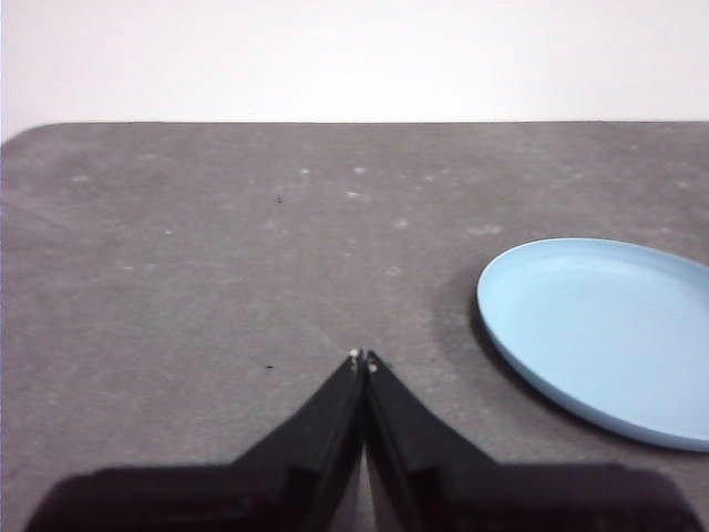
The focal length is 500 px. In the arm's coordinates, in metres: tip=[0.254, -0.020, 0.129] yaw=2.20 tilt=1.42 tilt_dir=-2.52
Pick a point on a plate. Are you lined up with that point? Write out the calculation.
Plate: at (596, 320)
Spot straight below the gripper: below the image
Offset right in the image ≈ 0.167 m
Offset up in the image ≈ 0.184 m
Image right, in the arm's axes = (cos(yaw), sin(yaw)) = (cos(2.20), sin(2.20)) = (-0.589, 0.808)
Image up, in the arm's axes = (-sin(yaw), cos(yaw)) = (-0.808, -0.589)
Move = offset right · image right + offset up · image up = 0.167 · (-0.589, 0.808) + 0.184 · (-0.808, -0.589) = (-0.247, 0.027) m
New position = tip + move = (0.254, -0.020) + (-0.247, 0.027) = (0.007, 0.007) m
Length of the move = √((-0.247)² + 0.027²) = 0.248 m
Lined up (within 0.02 m)? 0.248 ≥ 0.02, so no
